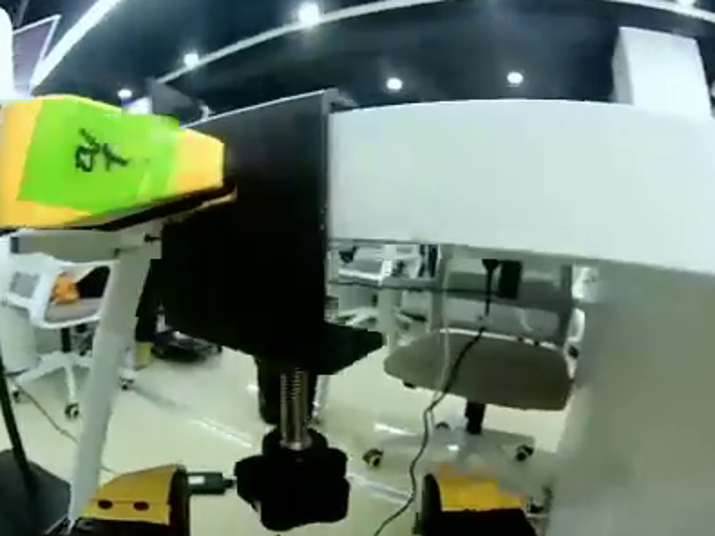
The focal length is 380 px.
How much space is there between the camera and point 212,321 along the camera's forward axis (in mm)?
80

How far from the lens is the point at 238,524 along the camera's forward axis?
0.776 meters

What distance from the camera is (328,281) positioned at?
0.069m

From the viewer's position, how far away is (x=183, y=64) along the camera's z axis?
3686 mm

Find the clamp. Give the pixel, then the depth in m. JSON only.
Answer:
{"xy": [259, 261], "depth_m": 0.073}

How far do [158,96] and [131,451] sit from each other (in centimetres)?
176.5

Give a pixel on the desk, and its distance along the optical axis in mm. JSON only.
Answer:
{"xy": [585, 189], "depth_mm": 50}

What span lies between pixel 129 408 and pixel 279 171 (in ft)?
5.369

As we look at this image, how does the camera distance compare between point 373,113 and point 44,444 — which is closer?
point 373,113

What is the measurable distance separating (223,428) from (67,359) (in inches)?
29.83

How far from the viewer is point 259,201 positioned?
0.236 ft

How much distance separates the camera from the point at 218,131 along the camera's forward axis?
75mm

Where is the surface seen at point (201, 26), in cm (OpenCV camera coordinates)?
(-147.0, -247.4, 305.6)

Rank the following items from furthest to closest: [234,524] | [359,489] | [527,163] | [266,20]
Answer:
1. [266,20]
2. [359,489]
3. [234,524]
4. [527,163]

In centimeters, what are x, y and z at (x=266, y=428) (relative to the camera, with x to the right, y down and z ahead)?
(-33.3, 60.6, 132.7)

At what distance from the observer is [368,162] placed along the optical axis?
0.212ft

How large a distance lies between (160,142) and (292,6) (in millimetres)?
3741

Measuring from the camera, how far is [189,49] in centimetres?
344.5

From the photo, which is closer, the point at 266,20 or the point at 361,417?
the point at 361,417
